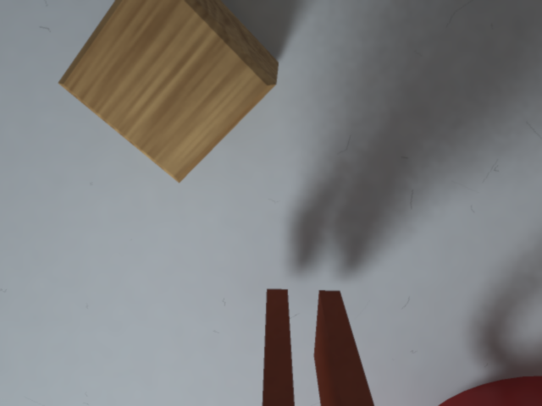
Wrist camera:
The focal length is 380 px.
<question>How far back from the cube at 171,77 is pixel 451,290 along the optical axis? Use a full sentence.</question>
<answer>Taking the cube at 171,77 as the reference, pixel 451,290 is farther away by 6.0 centimetres.</answer>
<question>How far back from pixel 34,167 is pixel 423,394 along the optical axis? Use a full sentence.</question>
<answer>Taking pixel 34,167 as the reference, pixel 423,394 is farther away by 4.4 centimetres.</answer>
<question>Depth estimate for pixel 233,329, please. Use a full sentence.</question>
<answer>Along the camera's viewing axis, pixel 233,329 is 14.2 centimetres out.</answer>
